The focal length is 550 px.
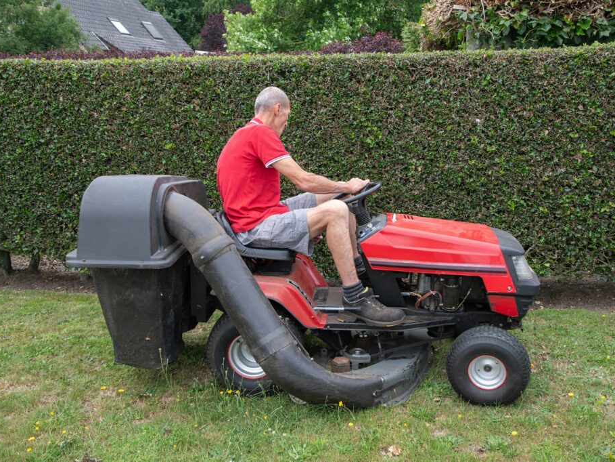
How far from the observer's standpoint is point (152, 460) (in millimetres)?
2953

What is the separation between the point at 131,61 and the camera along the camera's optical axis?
18.4 ft

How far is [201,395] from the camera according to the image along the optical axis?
3.65 meters

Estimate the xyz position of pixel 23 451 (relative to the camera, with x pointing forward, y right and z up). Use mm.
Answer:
(3036, -1542, -1195)

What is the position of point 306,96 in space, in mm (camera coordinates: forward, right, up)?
(5407, -6, 1310)

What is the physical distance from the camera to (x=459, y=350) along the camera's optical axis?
341 centimetres

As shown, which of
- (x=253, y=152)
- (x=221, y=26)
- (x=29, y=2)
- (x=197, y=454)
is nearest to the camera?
(x=197, y=454)

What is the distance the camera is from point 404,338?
3939 mm

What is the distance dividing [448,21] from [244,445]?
5384 millimetres

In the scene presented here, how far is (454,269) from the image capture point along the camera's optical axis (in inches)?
140

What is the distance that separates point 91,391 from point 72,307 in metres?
2.03

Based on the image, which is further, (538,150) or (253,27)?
(253,27)

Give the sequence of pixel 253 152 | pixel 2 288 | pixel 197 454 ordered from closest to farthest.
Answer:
pixel 197 454
pixel 253 152
pixel 2 288

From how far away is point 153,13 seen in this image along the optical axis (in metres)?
31.7

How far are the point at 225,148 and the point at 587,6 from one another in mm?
4310

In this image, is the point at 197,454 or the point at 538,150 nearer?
the point at 197,454

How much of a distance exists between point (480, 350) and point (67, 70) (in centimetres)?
485

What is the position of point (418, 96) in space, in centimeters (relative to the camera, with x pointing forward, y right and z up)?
(526, 106, 128)

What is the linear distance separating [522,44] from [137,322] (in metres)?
4.90

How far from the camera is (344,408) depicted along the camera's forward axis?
334cm

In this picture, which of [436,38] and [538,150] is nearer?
[538,150]

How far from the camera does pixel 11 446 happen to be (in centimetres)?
308

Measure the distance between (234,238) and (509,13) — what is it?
13.6 ft
